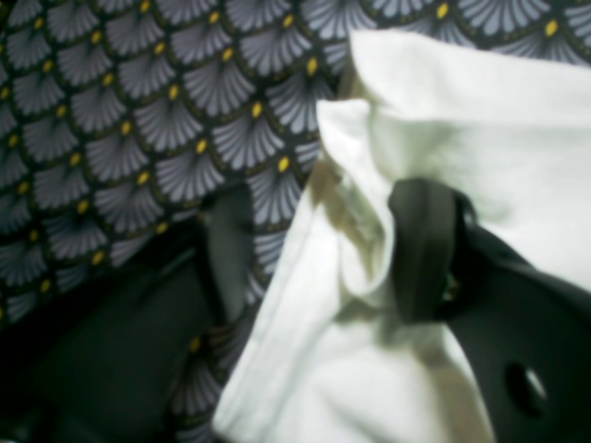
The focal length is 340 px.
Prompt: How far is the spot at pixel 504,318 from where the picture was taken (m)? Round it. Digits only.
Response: 0.07

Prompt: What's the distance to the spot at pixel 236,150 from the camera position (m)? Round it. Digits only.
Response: 0.13

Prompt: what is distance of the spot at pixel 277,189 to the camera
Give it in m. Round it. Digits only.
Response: 0.12

